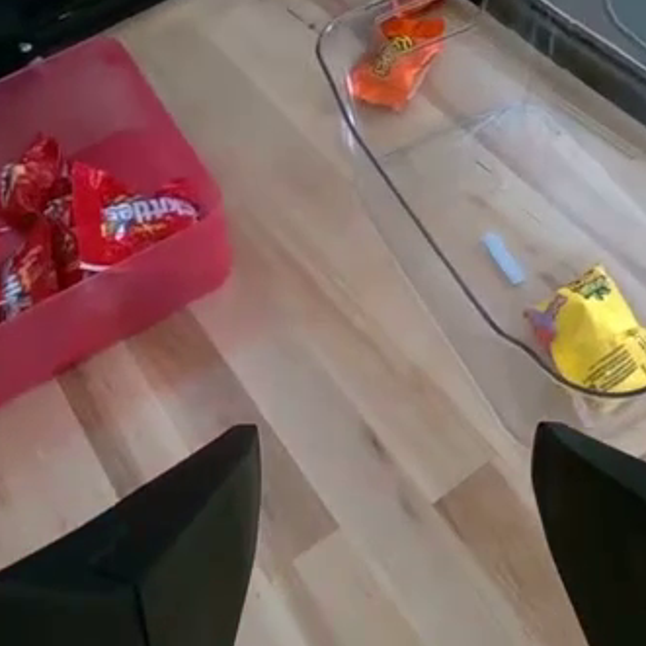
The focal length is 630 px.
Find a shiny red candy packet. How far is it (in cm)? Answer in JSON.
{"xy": [123, 221], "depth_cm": 38.9}
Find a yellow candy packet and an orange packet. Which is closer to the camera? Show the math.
Yellow candy packet: pixel (613, 358), depth ≈ 32.0 cm
Orange packet: pixel (387, 75), depth ≈ 44.8 cm
Compare the depths: 32.0 < 44.8
Closer: yellow candy packet
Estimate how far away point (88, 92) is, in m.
0.43
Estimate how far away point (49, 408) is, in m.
0.37
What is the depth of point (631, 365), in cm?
31.9
